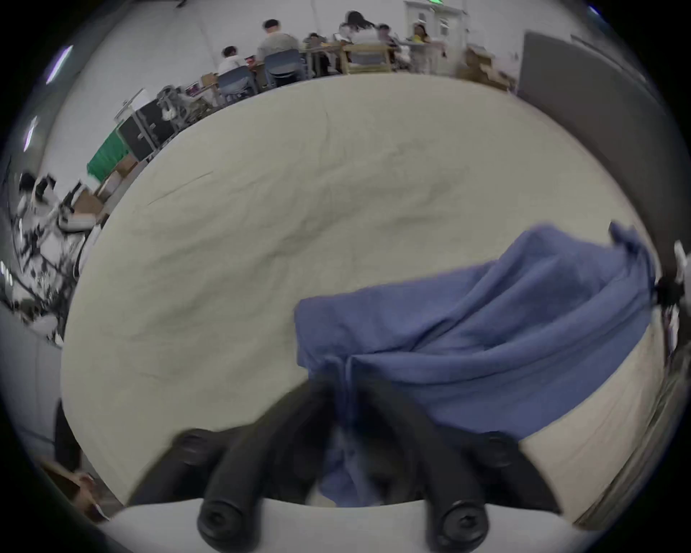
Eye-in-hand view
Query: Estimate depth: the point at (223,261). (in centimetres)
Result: It's 18.6cm away.
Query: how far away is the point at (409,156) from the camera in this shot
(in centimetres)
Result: 23.2cm.
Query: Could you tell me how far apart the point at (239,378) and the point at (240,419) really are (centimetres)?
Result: 3.4cm
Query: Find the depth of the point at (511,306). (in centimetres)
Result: 9.4cm, roughly.
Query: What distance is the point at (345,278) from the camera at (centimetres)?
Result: Depth: 16.2cm.
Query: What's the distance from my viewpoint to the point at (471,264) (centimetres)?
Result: Close to 15.4cm.
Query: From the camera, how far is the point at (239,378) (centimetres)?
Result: The point at (239,378) sits about 13.4cm away.
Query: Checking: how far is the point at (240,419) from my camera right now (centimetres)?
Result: It's 11.8cm away.
